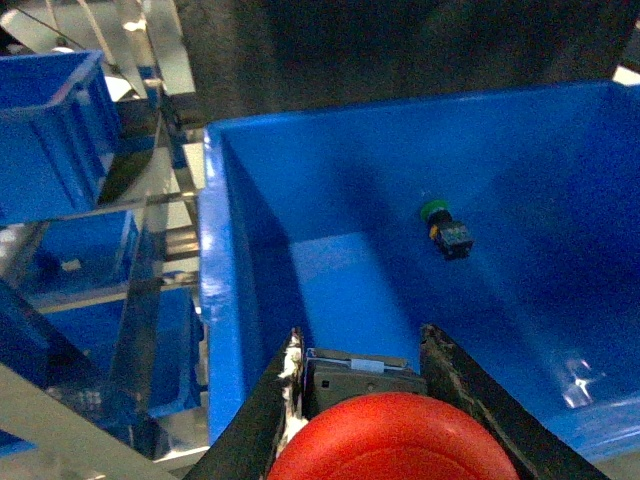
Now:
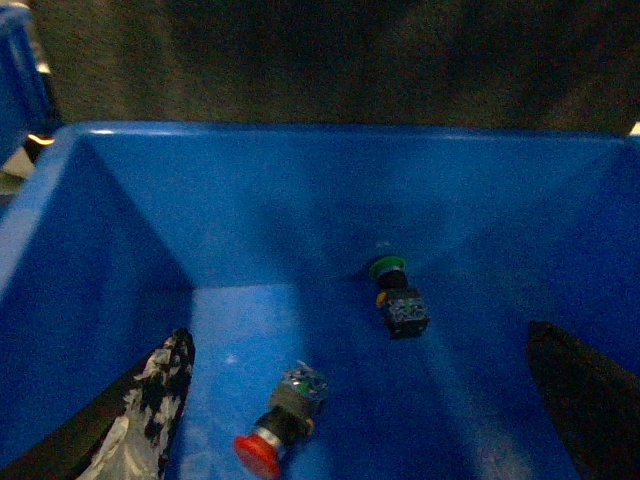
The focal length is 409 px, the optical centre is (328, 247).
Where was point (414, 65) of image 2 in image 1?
[442, 48]
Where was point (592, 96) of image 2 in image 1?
[579, 51]
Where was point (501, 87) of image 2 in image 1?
[507, 55]
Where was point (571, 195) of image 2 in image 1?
[572, 131]
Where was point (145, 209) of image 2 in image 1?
[258, 182]
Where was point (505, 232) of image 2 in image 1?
[523, 169]
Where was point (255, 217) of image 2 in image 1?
[335, 179]
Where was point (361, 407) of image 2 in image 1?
[434, 306]
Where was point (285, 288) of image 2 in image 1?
[358, 234]
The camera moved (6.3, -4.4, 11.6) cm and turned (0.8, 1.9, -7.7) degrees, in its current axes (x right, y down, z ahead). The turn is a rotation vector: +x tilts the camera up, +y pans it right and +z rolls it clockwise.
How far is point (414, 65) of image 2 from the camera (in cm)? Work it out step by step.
In image 1: (442, 48)
Lens distortion: small
Corrected for the turn = (442, 48) rotated by (-0.8, -1.9, 7.7) degrees = (452, 73)
Shift in x = 452 - 414 = 38 px
Pixels from centre = 452 - 328 = 124 px
Depth = (focal length · move right - pixels from centre · move ahead) / shift = (409 · 6.3 - 124 · 11.6) / 38 = (2576.7 - 1438.4) / 38 = 1138.3 / 38 = 30.0 cm
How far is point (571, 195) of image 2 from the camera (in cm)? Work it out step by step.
In image 1: (572, 131)
Lens distortion: small
Corrected for the turn = (572, 131) rotated by (-0.8, -1.9, 7.7) degrees = (566, 171)
Shift in y = 171 - 195 = -24 px
Pixels from centre = 171 - 247 = -76 px
Depth = (focal length · move down - pixels from centre · move ahead) / shift = (409 · (-4.4) - (-76) · 11.6) / (-24) = (-1799.6 - (-881.6)) / (-24) = -918 / (-24) = 38.2 cm
